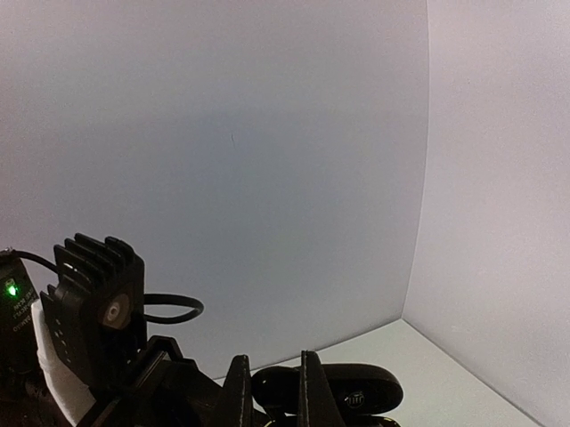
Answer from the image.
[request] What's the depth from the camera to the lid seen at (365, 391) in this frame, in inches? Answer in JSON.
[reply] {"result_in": 3.9}
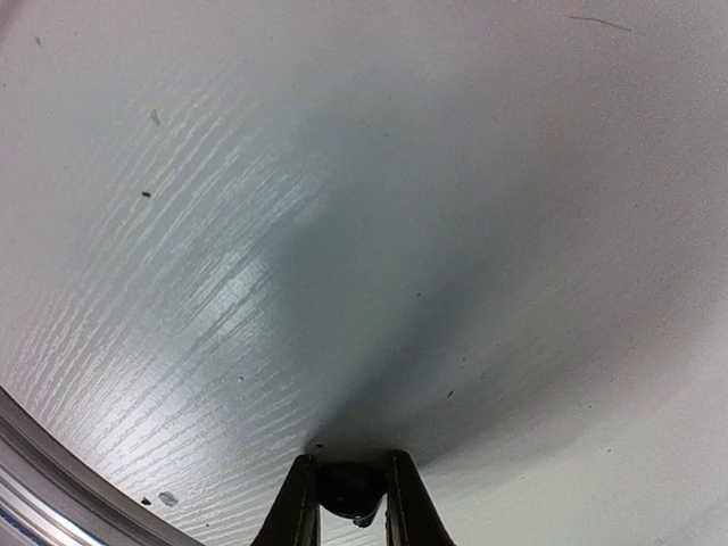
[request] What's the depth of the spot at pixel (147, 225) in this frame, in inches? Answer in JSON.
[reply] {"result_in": 2.7}
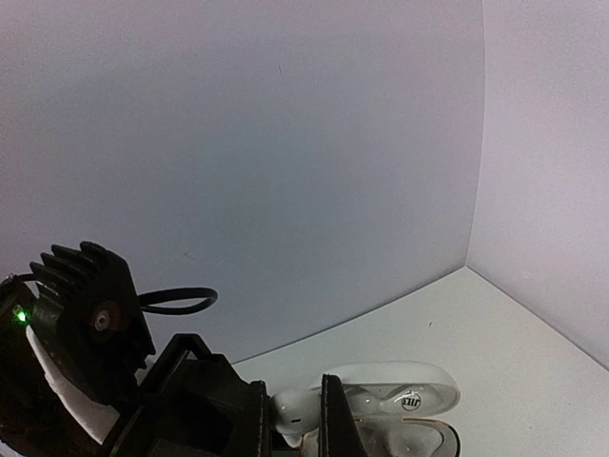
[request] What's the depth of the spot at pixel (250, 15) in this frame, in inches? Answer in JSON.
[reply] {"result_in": 12.9}
